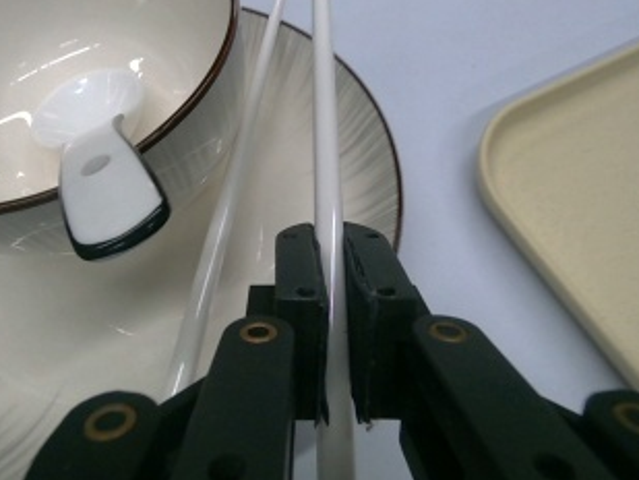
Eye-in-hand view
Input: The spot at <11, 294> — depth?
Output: It's 0.151 metres away.
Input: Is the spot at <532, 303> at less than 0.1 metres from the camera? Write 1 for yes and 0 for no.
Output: 0
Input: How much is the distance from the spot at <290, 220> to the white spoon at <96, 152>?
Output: approx 0.086 metres
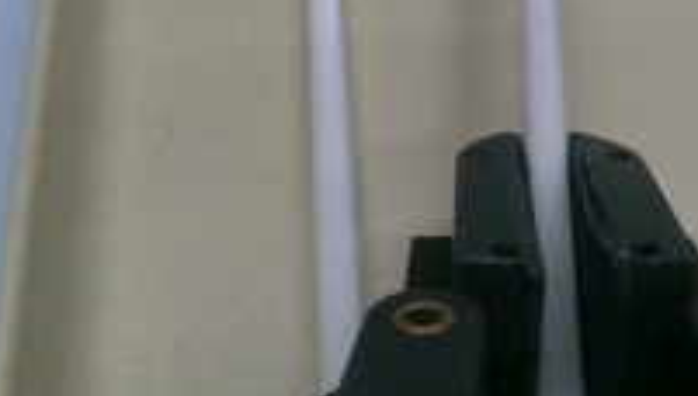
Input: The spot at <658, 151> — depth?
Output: It's 0.120 metres away.
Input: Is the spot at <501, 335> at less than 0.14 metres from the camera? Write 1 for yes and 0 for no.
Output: 1
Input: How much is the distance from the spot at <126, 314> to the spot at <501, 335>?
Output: approx 0.059 metres
